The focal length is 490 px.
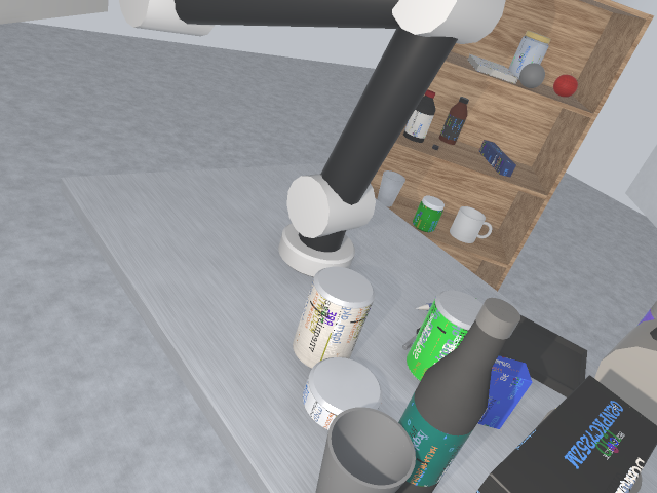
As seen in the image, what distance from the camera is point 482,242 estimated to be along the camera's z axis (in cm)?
164.2

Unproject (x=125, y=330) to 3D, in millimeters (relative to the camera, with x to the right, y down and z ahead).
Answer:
(-643, 266, 1607)

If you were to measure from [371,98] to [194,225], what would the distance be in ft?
1.14

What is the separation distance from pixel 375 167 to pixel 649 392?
41.0 cm

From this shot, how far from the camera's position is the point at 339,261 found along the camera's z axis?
29.49 inches

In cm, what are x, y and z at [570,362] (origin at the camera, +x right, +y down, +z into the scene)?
(37.5, 17.9, 74.7)

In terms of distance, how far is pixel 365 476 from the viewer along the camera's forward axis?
47.4cm

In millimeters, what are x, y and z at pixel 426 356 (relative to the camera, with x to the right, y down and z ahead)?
(121, 137, 605)

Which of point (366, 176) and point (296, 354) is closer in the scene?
point (296, 354)

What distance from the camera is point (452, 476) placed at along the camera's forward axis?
520mm

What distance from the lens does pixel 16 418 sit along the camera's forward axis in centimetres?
127.6

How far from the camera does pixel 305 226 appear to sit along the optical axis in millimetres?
728

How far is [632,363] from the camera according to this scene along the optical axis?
0.47 meters

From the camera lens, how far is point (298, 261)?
0.74 m

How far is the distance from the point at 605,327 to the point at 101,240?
8.222ft

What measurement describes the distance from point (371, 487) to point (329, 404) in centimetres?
13.3

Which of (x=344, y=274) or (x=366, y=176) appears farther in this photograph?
(x=366, y=176)

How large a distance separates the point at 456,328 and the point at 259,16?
1.483 feet

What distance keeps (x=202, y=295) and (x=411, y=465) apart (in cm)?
35.7

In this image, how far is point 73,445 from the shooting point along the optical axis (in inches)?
49.40
